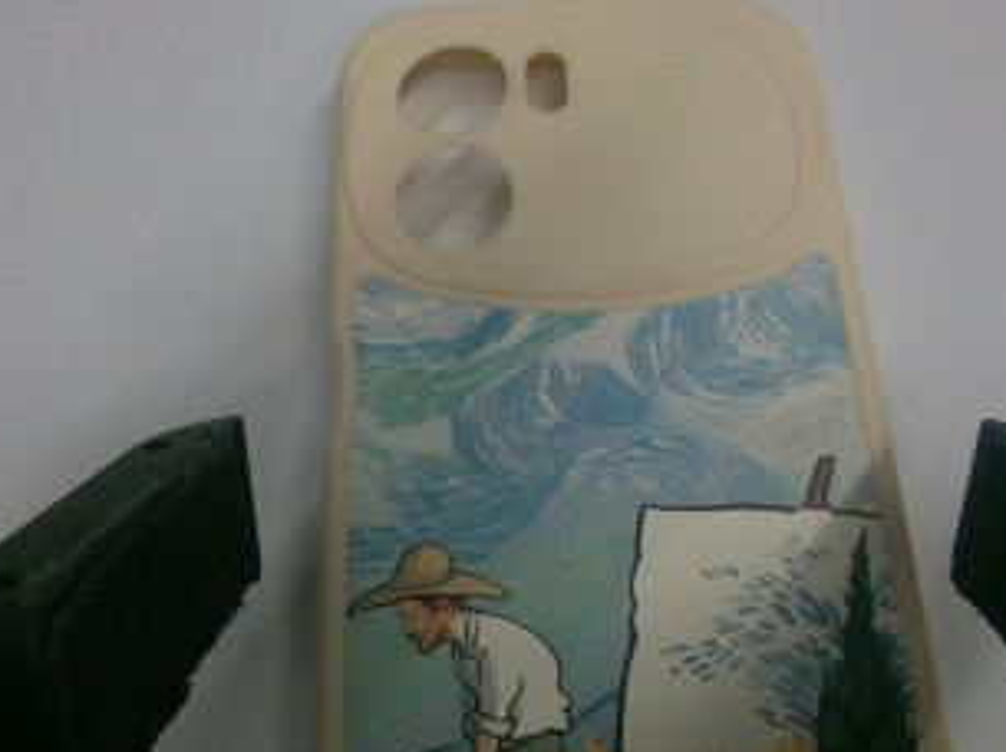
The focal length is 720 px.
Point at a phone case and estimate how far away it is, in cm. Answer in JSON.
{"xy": [621, 592], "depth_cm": 9.5}
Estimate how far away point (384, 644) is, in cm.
9.3
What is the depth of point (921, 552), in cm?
11.0
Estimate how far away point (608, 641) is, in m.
0.093
